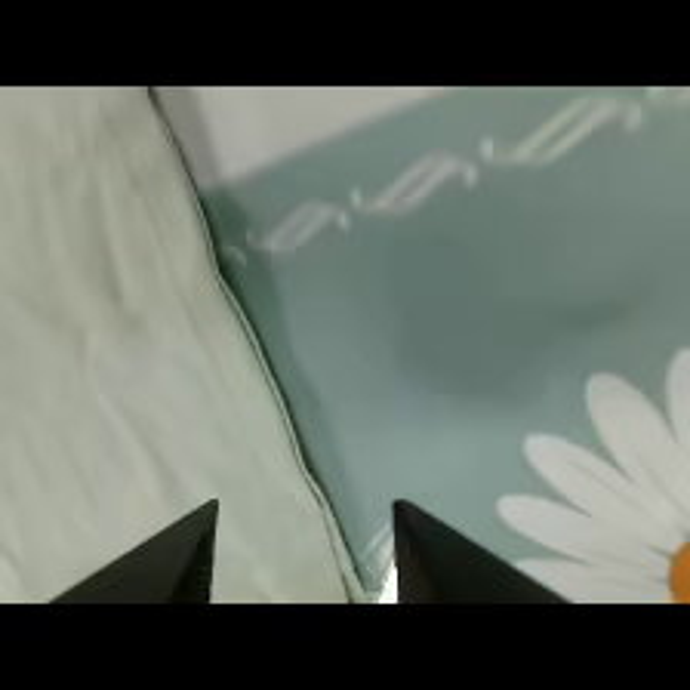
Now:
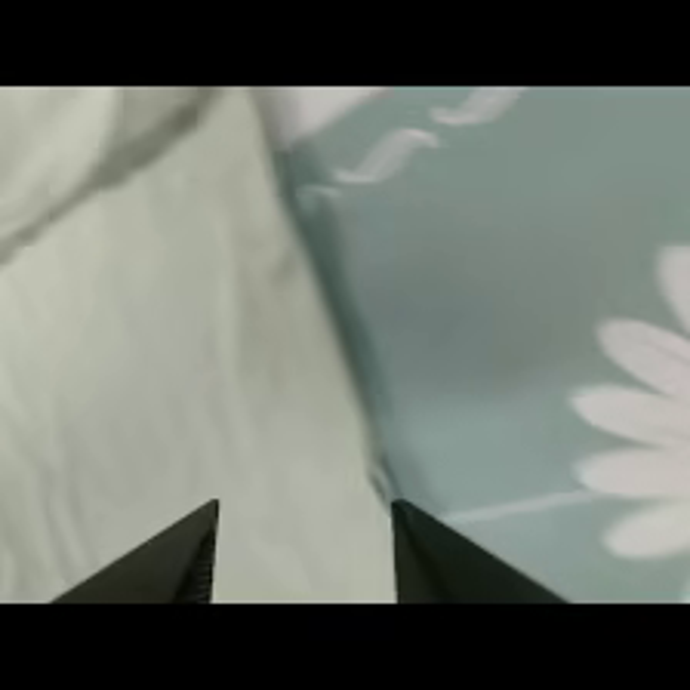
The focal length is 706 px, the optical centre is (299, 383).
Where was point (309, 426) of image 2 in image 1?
[224, 481]
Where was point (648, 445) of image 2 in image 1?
[558, 546]
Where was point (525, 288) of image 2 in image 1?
[448, 385]
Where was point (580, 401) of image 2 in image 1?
[497, 498]
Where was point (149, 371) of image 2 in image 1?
[50, 402]
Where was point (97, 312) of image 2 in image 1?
out of view
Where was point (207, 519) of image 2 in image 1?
on the gripper
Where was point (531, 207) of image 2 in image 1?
[458, 310]
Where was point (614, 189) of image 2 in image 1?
[543, 307]
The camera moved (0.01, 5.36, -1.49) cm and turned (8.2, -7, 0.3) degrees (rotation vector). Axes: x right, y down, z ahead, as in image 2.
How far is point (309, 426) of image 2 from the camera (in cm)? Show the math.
Match in image 1: (224, 481)
Lens distortion: small
Corrected for the turn = (224, 481) rotated by (-8.2, 7, -0.3) degrees = (311, 586)
Disparity in y = 586 - 426 = 160 px
Pixels from centre = 586 - 383 = 203 px
Depth = (focal length · move down - pixels from centre · move ahead) / disparity = (706 · 5.36 - 203 · (-1.49)) / 160 = (3784.16 - (-302.47)) / 160 = 4086.63 / 160 = 25.5 cm
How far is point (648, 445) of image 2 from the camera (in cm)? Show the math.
Match in image 1: (558, 546)
Lens distortion: small
Corrected for the turn = (558, 546) rotated by (-8.2, 7, -0.3) degrees = (677, 668)
Disparity in y = 668 - 445 = 223 px
Pixels from centre = 668 - 383 = 285 px
Depth = (focal length · move down - pixels from centre · move ahead) / disparity = (706 · 5.36 - 285 · (-1.49)) / 223 = (3784.16 - (-424.65)) / 223 = 4208.81 / 223 = 18.9 cm
